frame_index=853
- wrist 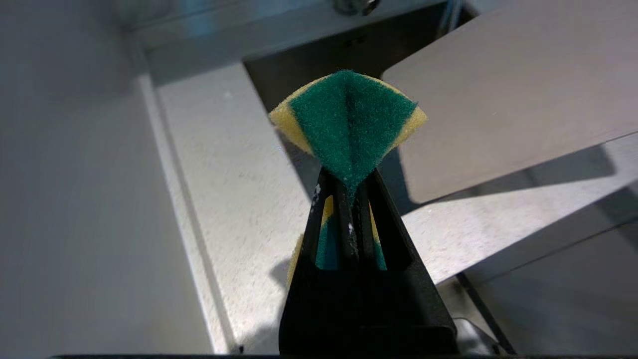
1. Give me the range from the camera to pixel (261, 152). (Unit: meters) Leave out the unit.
0.516
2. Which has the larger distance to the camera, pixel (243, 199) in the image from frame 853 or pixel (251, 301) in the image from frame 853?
pixel (243, 199) in the image from frame 853
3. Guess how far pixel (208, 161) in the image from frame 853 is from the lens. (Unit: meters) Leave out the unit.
0.505
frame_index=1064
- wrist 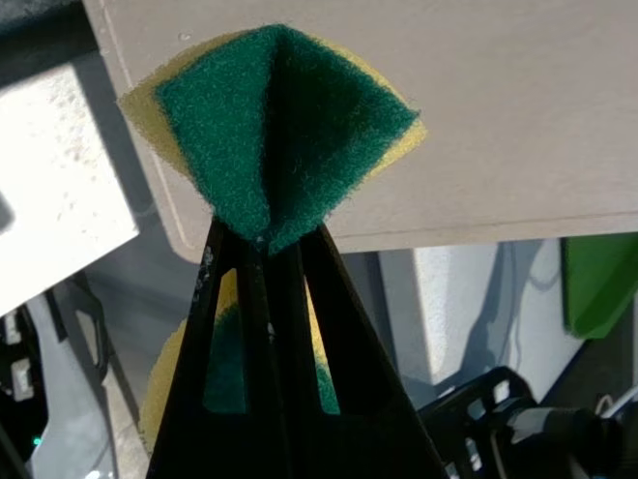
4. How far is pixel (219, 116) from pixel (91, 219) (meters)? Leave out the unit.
0.252
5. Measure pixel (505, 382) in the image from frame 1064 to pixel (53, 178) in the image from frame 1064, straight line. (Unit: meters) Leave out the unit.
0.520
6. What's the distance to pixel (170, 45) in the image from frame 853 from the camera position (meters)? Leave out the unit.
0.625
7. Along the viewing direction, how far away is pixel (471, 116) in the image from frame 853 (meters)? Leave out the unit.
0.432
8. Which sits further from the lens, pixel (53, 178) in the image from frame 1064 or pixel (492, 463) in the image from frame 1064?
pixel (492, 463) in the image from frame 1064
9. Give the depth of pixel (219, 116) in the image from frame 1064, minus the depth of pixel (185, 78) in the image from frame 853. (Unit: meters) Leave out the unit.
-0.476
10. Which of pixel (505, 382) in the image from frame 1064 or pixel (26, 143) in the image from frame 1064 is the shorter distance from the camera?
pixel (26, 143) in the image from frame 1064
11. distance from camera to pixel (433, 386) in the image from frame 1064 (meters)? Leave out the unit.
0.649
